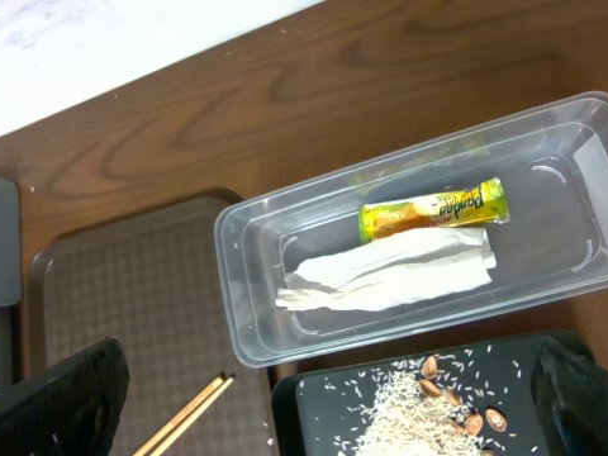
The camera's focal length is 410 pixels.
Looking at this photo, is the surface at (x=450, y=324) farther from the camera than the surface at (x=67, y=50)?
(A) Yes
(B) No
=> (B) No
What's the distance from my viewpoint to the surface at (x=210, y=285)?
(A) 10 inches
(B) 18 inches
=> (B) 18 inches
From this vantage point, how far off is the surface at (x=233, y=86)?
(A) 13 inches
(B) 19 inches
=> (B) 19 inches
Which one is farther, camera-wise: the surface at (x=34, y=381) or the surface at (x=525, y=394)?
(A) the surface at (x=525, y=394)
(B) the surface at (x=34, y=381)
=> (A) the surface at (x=525, y=394)
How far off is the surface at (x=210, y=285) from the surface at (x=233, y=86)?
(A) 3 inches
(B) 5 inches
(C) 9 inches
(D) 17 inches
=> (C) 9 inches
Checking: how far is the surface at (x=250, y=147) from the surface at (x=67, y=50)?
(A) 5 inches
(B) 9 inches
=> (B) 9 inches
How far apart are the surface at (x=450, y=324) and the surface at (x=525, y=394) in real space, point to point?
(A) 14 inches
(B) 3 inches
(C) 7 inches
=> (B) 3 inches
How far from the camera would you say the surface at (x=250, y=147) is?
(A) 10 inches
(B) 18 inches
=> (B) 18 inches
